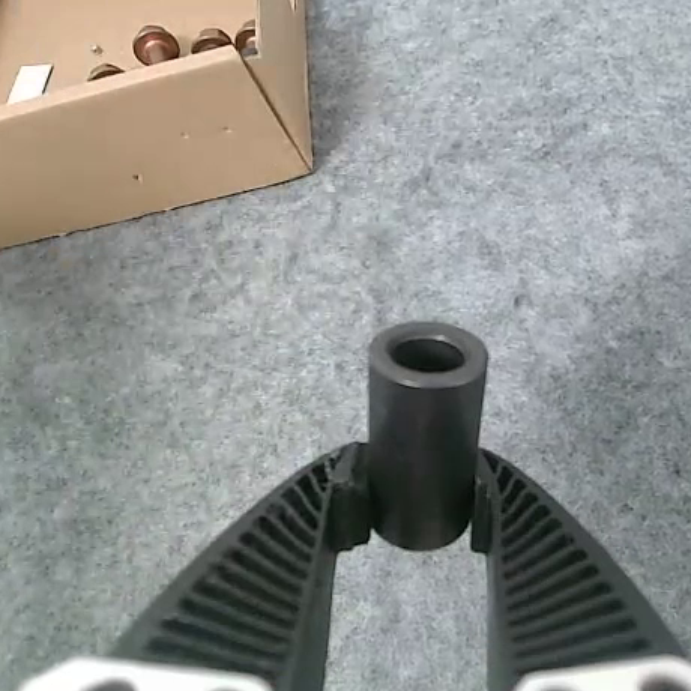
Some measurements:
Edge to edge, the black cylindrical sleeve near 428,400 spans 0.02 metres.
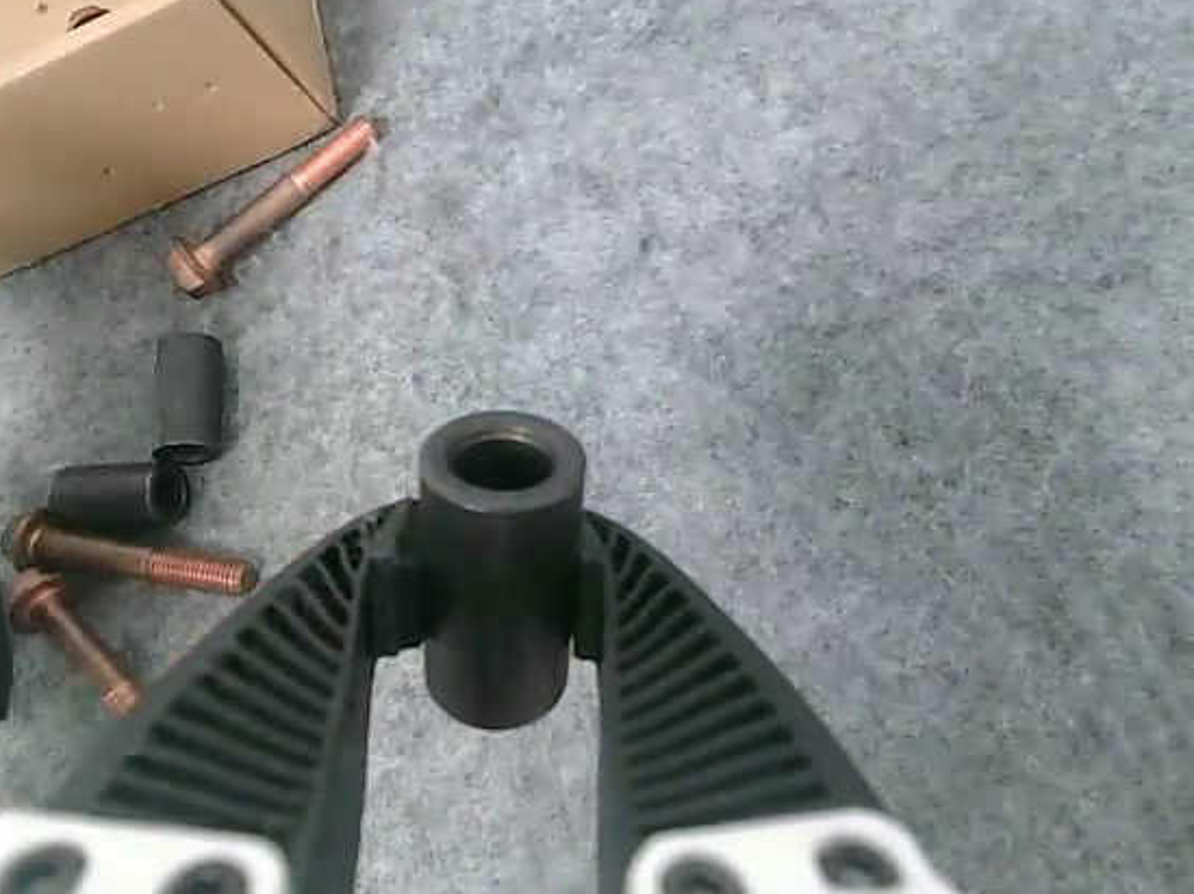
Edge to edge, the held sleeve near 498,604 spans 0.02 metres.
